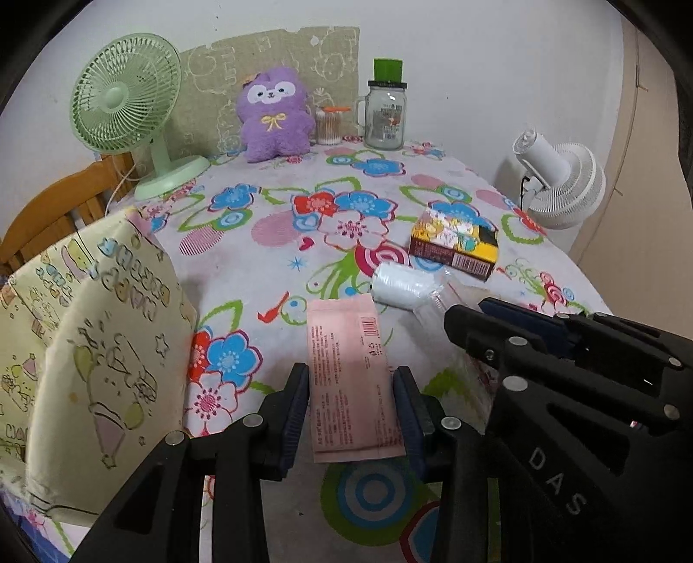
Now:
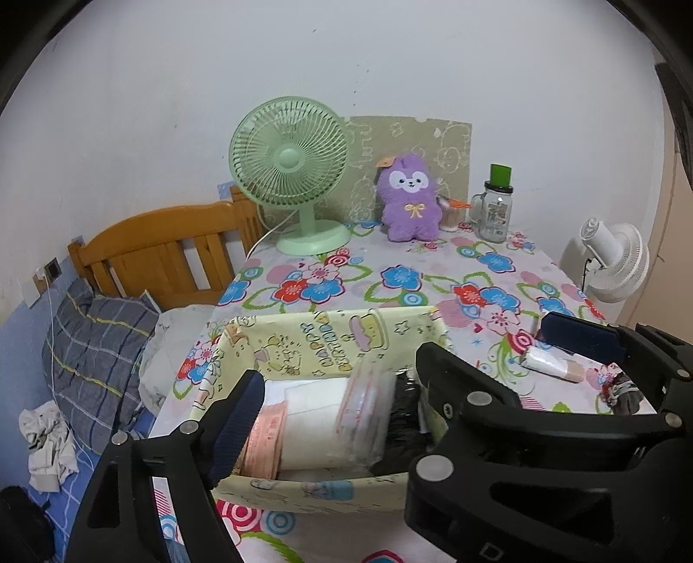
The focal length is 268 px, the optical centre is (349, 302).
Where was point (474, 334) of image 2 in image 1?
[296, 253]
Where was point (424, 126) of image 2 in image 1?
[297, 36]
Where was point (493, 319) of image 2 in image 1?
[340, 230]
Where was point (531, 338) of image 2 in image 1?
[403, 252]
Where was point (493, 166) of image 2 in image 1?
[376, 61]
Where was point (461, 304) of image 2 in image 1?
[295, 215]
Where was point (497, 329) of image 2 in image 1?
[341, 243]
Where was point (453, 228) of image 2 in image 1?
[334, 140]
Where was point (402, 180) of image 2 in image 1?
[260, 93]
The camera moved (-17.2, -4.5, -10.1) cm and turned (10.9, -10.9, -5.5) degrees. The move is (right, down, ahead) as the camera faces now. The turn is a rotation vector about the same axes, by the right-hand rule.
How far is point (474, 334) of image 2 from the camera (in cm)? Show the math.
Same point in image 1: (296, 253)
Lens distortion: too large to triangulate
Depth by eye ≈ 33.8 cm
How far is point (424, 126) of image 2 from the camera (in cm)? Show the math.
Same point in image 1: (297, 36)
Lens distortion: too large to triangulate
Depth by eye ≈ 54.5 cm
